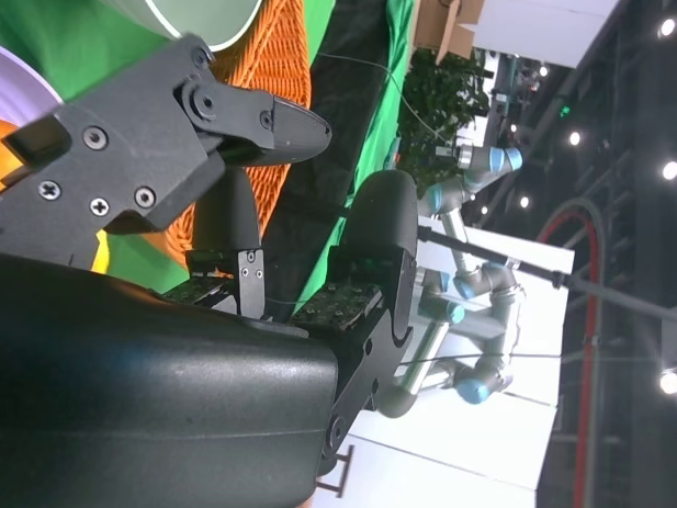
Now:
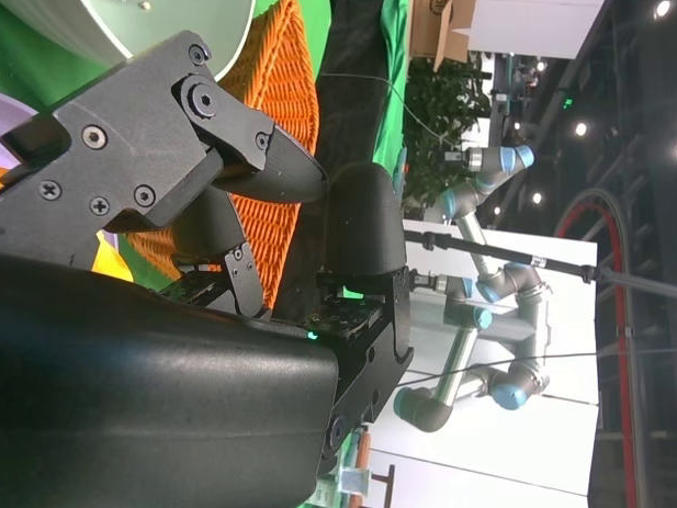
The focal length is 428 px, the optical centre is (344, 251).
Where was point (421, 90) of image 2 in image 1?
[423, 82]
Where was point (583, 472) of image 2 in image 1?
[534, 468]
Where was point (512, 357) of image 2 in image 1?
[480, 352]
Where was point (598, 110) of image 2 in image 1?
[593, 121]
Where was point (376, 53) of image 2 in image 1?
[379, 39]
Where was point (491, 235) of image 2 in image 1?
[473, 233]
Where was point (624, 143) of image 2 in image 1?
[615, 157]
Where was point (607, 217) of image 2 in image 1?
[589, 228]
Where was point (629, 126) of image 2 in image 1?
[621, 141]
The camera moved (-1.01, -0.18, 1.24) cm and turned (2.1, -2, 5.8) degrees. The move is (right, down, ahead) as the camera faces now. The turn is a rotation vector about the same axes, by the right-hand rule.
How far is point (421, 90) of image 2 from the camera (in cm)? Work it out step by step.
In image 1: (423, 82)
Lens distortion: small
With the camera's turn undone = (423, 82) rotated by (-2.1, 2, -5.8) degrees = (421, 91)
Parallax in y = 91 − 90 = 1 px, too small to triangulate
Depth ≈ 398.8 cm
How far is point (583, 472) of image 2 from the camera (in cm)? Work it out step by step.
In image 1: (534, 468)
Lens distortion: small
With the camera's turn undone = (534, 468) rotated by (-2.1, 2, -5.8) degrees = (579, 470)
Parallax in x = 579 − 583 = -4 px, too small to triangulate
Depth ≈ 165.4 cm
